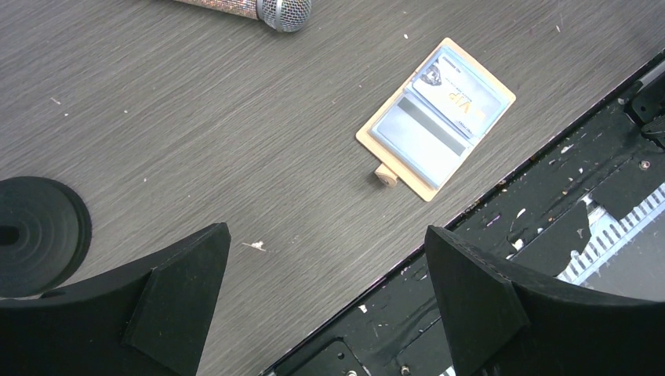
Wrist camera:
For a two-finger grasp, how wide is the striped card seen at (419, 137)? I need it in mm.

roughly 102 millimetres

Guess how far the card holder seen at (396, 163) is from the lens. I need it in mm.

roughly 351 millimetres

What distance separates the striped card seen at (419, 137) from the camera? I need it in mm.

roughly 352 millimetres

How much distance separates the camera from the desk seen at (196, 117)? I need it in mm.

roughly 341 millimetres

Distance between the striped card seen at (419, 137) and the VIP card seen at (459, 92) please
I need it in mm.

roughly 68 millimetres

